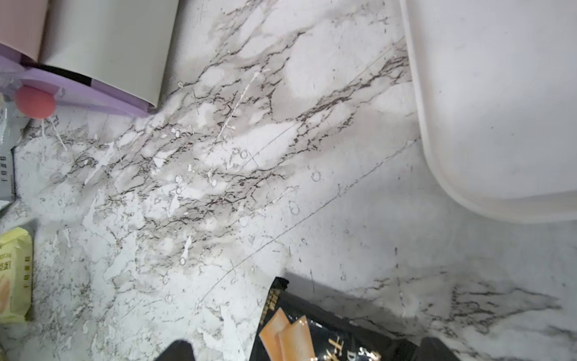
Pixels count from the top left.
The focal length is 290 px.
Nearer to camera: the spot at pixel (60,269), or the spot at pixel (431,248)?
spot at pixel (431,248)
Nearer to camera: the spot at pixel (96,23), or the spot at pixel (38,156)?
spot at pixel (96,23)
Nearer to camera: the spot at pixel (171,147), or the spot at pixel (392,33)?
spot at pixel (392,33)
